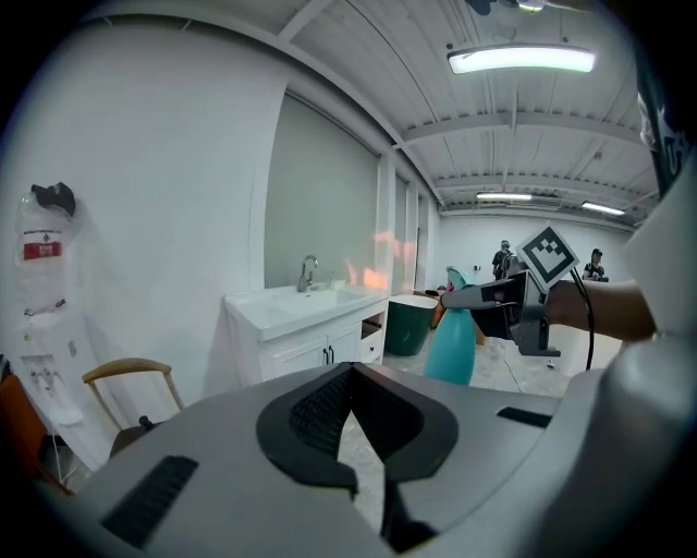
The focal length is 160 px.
At what distance from the camera does the vanity appear? (in m) Return JSON. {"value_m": 0.63}
Is the gap between the camera and the point at <323, 304> smaller than 2 m? Return JSON. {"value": true}
For the log: distance between the point at <278, 339> and the point at <366, 282>? (in m) Return JSON. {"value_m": 1.67}
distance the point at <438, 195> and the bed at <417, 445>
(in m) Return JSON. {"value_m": null}
